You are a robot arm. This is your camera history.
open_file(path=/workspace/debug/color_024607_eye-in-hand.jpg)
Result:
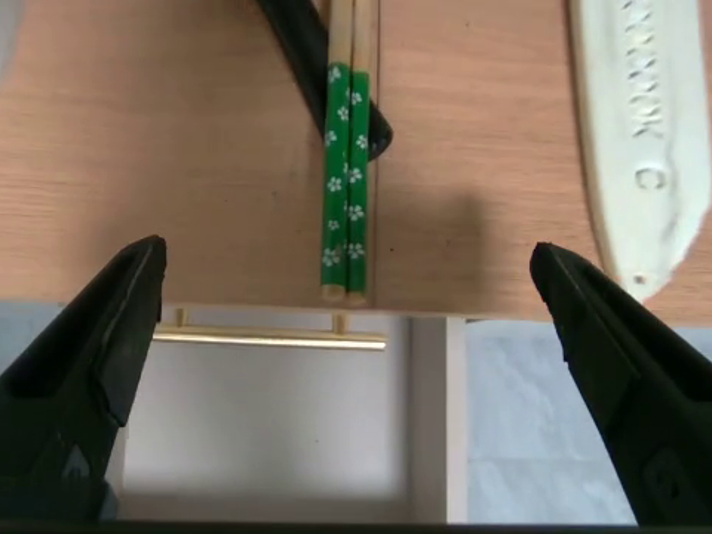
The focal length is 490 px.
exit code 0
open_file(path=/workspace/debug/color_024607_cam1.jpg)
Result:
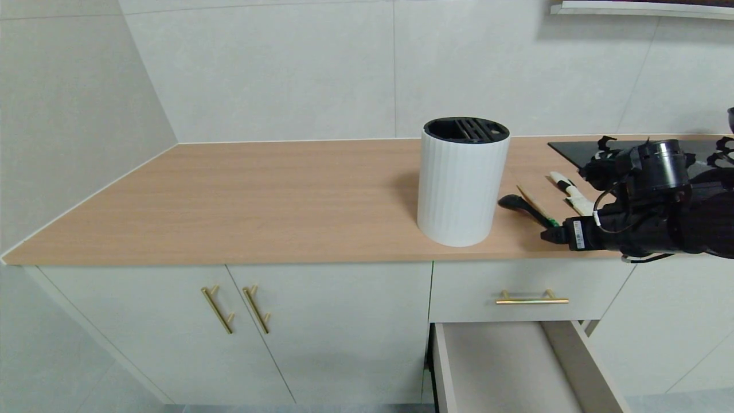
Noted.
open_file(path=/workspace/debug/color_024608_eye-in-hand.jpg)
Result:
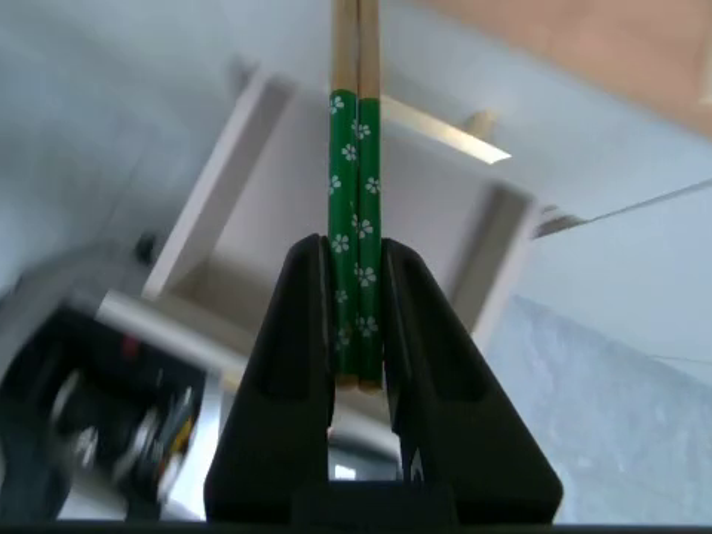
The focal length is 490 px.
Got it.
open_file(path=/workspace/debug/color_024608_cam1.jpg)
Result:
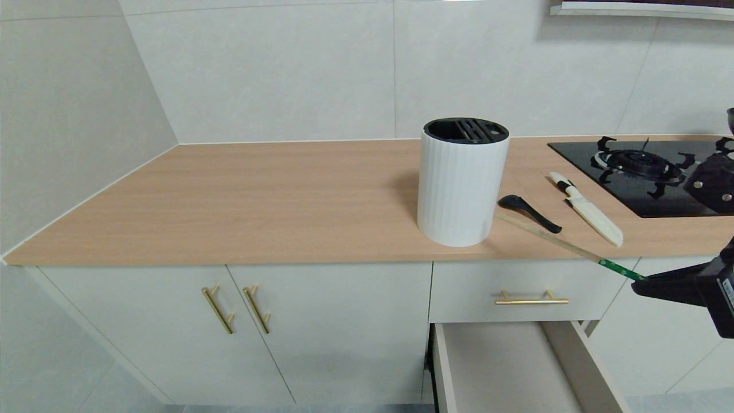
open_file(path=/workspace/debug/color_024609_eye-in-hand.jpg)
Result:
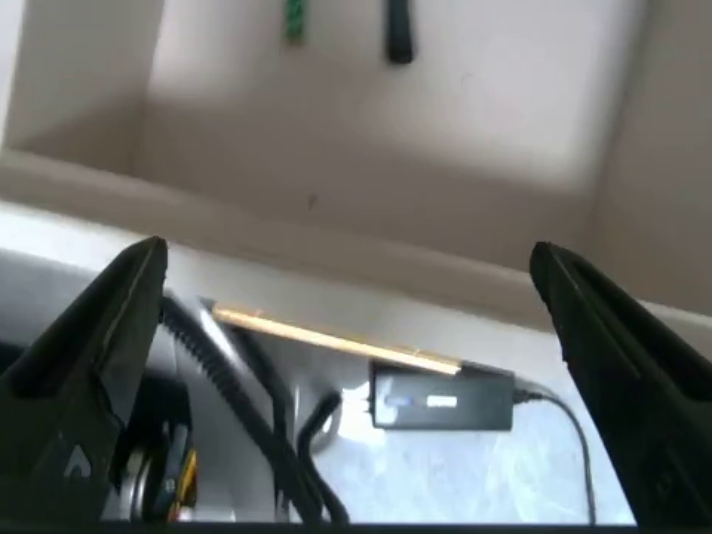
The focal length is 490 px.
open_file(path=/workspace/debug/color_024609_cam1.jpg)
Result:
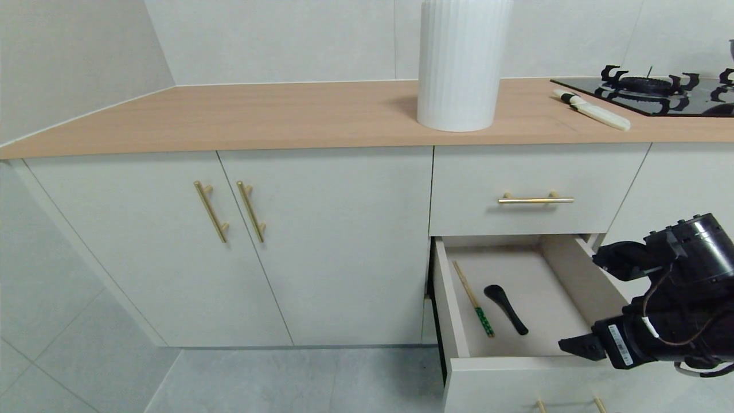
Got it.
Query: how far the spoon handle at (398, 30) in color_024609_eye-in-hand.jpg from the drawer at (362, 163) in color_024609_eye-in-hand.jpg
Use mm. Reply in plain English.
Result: Around 91 mm.
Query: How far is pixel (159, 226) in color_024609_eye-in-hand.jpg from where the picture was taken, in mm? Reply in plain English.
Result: Approximately 210 mm.
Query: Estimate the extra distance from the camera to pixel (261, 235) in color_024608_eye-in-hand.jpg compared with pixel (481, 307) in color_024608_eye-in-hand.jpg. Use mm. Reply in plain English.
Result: Pixel (261, 235) in color_024608_eye-in-hand.jpg sits 116 mm further back.
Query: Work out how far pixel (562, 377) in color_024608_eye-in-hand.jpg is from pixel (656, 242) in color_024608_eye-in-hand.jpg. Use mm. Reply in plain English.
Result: ~667 mm
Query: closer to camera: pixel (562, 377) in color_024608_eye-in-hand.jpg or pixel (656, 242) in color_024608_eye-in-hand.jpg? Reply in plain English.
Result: Pixel (656, 242) in color_024608_eye-in-hand.jpg sits closer.
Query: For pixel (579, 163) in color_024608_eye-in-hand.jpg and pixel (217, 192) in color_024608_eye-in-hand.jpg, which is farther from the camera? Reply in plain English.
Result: Pixel (217, 192) in color_024608_eye-in-hand.jpg.
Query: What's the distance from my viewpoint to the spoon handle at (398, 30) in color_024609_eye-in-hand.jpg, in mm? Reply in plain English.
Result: 328 mm.
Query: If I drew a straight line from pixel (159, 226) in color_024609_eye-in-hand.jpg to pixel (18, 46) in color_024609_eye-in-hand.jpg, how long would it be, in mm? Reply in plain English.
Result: It's about 99 mm.
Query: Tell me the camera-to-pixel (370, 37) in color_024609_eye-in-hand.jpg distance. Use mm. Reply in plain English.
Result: I'd say 339 mm.
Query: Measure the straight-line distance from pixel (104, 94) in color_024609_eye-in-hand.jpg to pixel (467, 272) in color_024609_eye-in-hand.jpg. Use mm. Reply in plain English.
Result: About 234 mm, straight-line.
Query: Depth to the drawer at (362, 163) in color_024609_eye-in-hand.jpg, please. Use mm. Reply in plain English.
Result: Depth: 348 mm.
